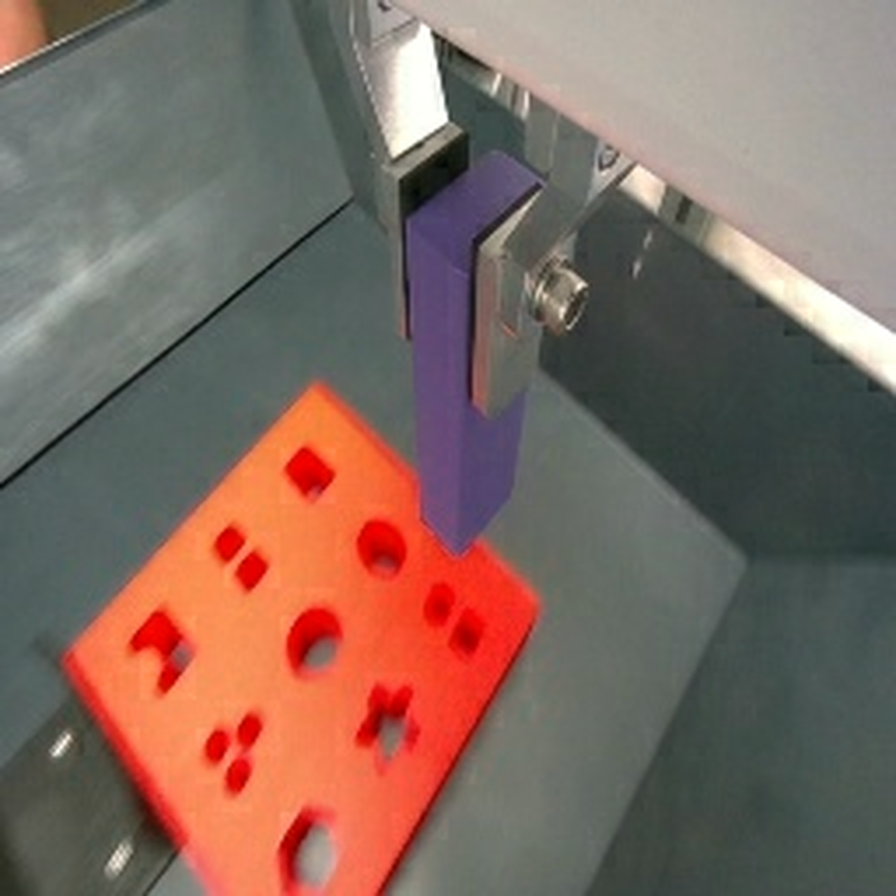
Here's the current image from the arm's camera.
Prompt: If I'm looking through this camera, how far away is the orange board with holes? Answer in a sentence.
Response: Looking through the camera, the orange board with holes is about 0.390 m away.

